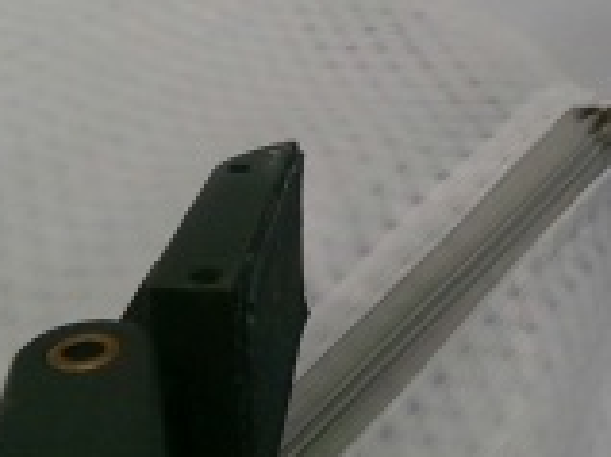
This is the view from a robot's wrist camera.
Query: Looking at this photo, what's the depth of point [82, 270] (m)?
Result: 0.159m
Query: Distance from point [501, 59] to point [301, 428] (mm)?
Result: 122mm
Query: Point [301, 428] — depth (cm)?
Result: 13.8cm
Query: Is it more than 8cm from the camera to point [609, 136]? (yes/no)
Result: Yes
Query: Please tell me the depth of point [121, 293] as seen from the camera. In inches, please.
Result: 6.2in
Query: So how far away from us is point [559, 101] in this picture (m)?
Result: 0.204m
